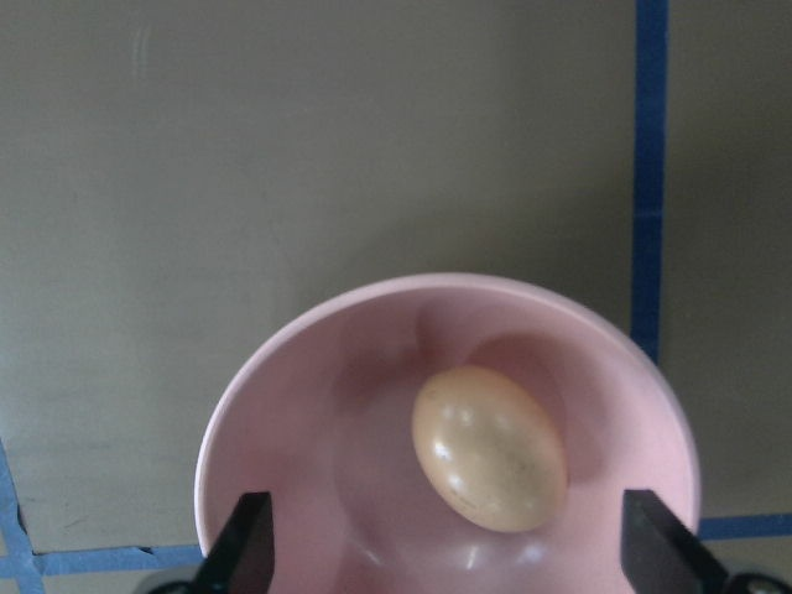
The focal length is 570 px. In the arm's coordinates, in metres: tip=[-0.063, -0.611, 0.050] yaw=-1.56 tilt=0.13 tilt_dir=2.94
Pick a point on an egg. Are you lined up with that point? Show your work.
Egg: at (488, 442)
Going straight down, the gripper lands at: (441, 480)
Offset right in the picture ≈ 0.013 m
Offset up in the picture ≈ 0.012 m
Picture right, in the arm's axes = (cos(yaw), sin(yaw)) = (cos(-1.56), sin(-1.56)) = (0.011, -1.000)
Picture up, in the arm's axes = (-sin(yaw), cos(yaw)) = (1.000, 0.011)
Move = offset right × picture right + offset up × picture up = 0.013 × (0.011, -1.000) + 0.012 × (1.000, 0.011) = (0.012, -0.013) m
Goal = tip + move = (-0.063, -0.611) + (0.012, -0.013) = (-0.051, -0.624) m
Length of the move = √(0.012² + (-0.013)²) = 0.018 m
Lined up (within 0.02 m)? 0.018 < 0.02, so yes
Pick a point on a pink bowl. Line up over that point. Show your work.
Pink bowl: at (309, 426)
Going straight down, the gripper lands at: (441, 480)
Offset right in the picture ≈ -0.043 m
Offset up in the picture ≈ 0.009 m
Picture right, in the arm's axes = (cos(yaw), sin(yaw)) = (cos(-1.56), sin(-1.56)) = (0.011, -1.000)
Picture up, in the arm's axes = (-sin(yaw), cos(yaw)) = (1.000, 0.011)
Move = offset right × picture right + offset up × picture up = -0.043 × (0.011, -1.000) + 0.009 × (1.000, 0.011) = (0.009, 0.043) m
Goal = tip + move = (-0.063, -0.611) + (0.009, 0.043) = (-0.054, -0.568) m
Length of the move = √(0.009² + 0.043²) = 0.044 m
Lined up already (within 0.02 m)? 0.044 ≥ 0.02, so no
